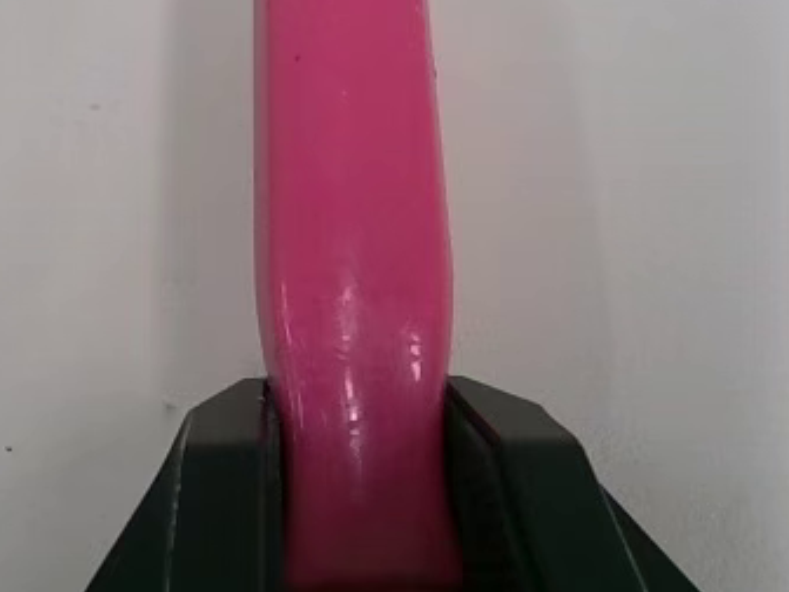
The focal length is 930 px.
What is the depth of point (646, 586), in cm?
6.6
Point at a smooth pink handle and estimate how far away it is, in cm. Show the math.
Position in the image: (355, 257)
Endpoints: (256, 232), (446, 226)
Size in pixels = √((446 − 256)² + (232 − 226)²) = 190 px
Real size ≈ 2.0 cm
Distance from the camera = focal length × real size ÷ size in pixels = 930 × 2.0 ÷ 190 = 9.8 cm
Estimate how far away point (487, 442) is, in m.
0.079
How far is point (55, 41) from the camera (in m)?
0.126
